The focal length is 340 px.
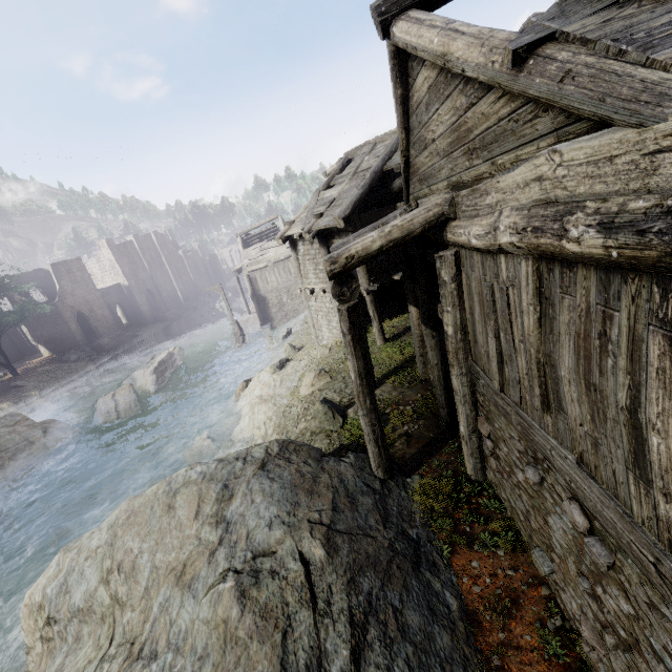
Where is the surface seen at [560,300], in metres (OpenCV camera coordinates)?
(2.01, -0.32, 3.01)

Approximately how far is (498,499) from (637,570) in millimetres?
3896

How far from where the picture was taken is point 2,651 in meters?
9.20

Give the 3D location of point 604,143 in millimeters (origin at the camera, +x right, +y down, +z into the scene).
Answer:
(1740, -1250, 2180)

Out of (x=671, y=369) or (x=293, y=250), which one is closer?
(x=671, y=369)

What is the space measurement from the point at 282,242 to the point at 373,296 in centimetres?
564

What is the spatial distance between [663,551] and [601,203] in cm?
253

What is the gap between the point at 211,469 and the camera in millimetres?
6984

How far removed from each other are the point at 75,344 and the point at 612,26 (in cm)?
4975

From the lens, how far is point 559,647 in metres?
4.31

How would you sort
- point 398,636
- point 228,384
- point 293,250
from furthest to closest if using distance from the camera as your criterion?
point 228,384
point 293,250
point 398,636

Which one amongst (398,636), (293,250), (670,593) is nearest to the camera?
(670,593)

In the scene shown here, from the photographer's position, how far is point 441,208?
5609 millimetres

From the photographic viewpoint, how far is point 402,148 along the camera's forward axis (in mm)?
7020

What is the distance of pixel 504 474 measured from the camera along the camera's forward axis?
19.1ft

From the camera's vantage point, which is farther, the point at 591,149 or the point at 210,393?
the point at 210,393

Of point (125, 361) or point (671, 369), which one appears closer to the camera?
point (671, 369)

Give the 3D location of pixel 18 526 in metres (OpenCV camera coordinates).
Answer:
(-13.80, 8.28, 14.60)

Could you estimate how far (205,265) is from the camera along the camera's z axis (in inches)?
2574

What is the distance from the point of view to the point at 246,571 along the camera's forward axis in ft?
16.4

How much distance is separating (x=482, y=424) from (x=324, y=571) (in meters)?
3.63

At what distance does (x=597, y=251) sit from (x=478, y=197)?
239 centimetres

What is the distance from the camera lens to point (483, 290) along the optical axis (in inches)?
193
